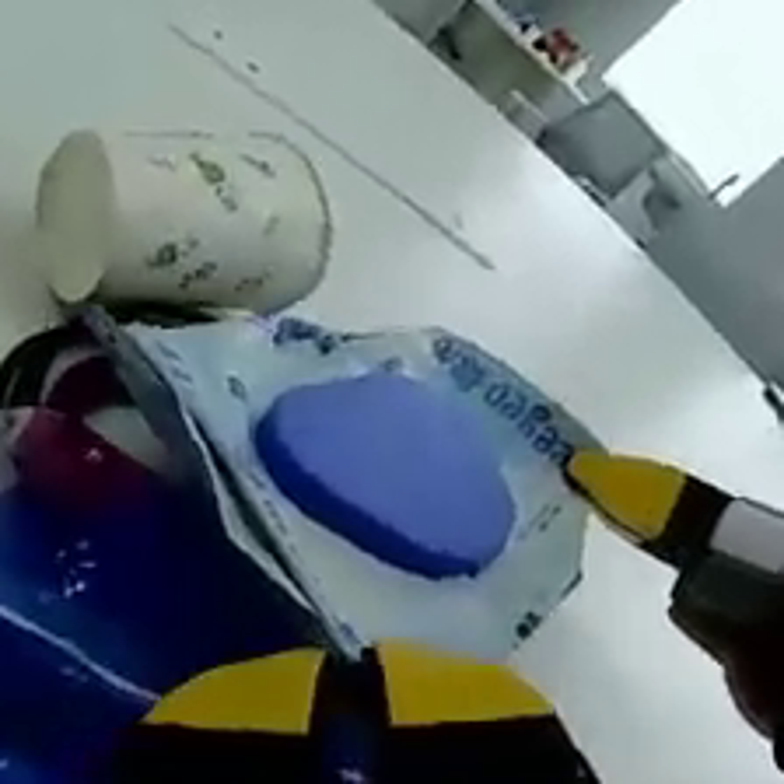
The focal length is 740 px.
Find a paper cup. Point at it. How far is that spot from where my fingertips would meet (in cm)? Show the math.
Where the fingertips would meet: at (337, 605), depth ≈ 12.4 cm
Paper cup: at (145, 215), depth ≈ 20.6 cm
Ahead = object depth − fingertip depth = 20.6 − 12.4 = 8.2 cm
Right of the fingertips ≈ -5.7 cm
Down from the fingertips ≈ -8.1 cm
Straight-line distance = √(ahead² + right² + down²) = √(8.2² + (-5.7)² + (-8.1)²) = 12.9 cm
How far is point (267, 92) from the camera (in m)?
0.474
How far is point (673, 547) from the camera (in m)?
0.253
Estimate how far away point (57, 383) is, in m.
0.196
